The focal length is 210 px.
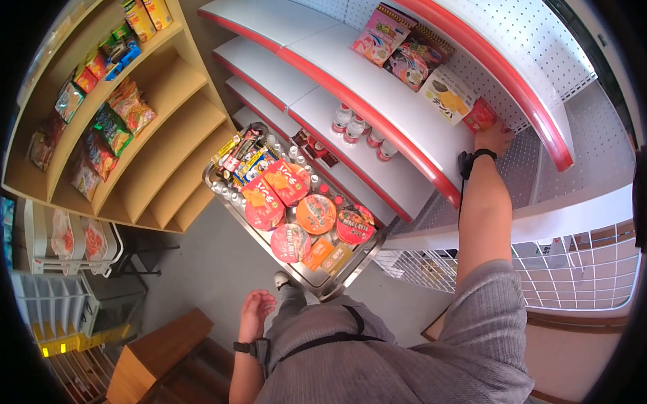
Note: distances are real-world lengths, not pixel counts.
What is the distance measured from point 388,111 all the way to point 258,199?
19.02 inches

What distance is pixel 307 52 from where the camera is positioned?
1.720 ft

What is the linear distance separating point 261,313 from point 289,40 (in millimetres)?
823

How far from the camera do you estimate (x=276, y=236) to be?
0.677 m

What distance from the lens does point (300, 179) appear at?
2.353 ft

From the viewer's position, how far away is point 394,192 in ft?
2.686

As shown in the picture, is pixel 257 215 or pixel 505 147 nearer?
pixel 505 147

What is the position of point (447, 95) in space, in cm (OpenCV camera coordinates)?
(33.6, -28.8, 45.1)

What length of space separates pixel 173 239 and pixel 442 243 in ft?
5.722

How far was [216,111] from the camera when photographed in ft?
3.064

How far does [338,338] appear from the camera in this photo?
398mm

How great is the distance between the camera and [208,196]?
148.2 cm

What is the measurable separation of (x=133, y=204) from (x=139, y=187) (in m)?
0.099

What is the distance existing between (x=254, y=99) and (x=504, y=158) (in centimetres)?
132.4

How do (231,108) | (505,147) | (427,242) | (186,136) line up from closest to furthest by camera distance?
1. (505,147)
2. (427,242)
3. (186,136)
4. (231,108)

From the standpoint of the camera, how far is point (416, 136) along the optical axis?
49.8cm

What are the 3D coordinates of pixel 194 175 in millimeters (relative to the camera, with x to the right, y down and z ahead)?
(-836, -169, 1195)

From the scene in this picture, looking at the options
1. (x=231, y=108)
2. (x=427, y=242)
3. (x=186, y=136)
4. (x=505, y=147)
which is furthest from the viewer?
(x=231, y=108)

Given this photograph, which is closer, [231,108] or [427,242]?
[427,242]

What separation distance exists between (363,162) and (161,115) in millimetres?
876

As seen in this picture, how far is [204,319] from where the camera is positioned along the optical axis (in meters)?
1.248

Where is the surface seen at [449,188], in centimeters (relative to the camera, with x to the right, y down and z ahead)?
(32.9, -3.5, 48.5)
